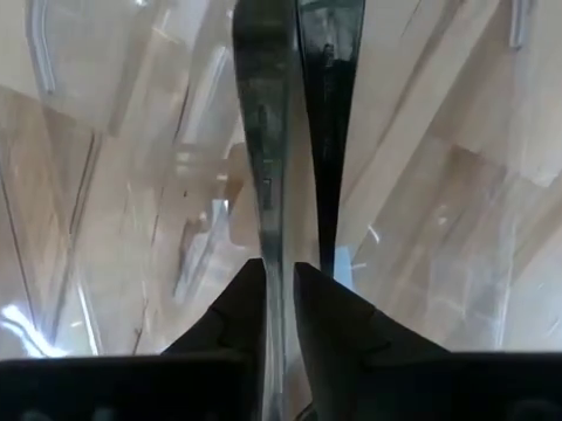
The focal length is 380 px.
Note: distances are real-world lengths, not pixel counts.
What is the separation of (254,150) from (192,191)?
0.084 feet

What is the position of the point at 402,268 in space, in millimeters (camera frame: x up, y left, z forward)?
(-20, -41, 133)

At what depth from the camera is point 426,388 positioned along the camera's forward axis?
0.146 ft

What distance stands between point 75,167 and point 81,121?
0.016 meters

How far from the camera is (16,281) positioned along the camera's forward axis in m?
0.136

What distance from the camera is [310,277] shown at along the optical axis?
9.2 centimetres

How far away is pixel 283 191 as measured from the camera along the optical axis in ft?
0.405

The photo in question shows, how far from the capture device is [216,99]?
0.385ft

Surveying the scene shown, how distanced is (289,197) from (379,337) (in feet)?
0.215

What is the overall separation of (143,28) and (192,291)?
8.9 cm

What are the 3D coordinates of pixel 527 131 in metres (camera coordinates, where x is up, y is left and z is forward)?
(0.024, -0.074, 0.120)

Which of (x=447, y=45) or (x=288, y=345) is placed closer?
(x=447, y=45)

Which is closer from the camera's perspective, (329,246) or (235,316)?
(235,316)

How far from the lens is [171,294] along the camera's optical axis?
13.6 centimetres

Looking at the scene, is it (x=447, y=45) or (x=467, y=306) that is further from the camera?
(x=467, y=306)

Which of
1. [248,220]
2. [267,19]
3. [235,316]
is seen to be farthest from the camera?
[248,220]

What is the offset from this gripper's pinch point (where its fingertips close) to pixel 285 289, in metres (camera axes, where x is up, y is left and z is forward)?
(-0.009, 0.001, 0.022)

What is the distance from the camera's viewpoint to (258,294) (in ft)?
0.265

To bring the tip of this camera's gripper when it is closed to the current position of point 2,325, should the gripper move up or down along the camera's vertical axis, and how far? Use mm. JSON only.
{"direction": "down", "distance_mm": 28}

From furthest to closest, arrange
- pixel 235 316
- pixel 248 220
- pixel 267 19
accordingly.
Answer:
pixel 248 220, pixel 267 19, pixel 235 316

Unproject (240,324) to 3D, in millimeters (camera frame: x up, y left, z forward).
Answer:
(-20, 7, 67)

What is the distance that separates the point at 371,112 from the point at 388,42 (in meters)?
0.020

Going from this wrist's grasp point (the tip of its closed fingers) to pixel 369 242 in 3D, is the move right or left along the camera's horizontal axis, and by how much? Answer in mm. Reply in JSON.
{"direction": "right", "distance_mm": 27}

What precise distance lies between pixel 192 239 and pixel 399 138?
0.075m

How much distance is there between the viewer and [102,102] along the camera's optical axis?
0.385 feet

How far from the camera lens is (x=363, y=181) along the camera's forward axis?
0.124 m

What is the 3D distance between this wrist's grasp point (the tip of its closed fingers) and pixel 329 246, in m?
0.023
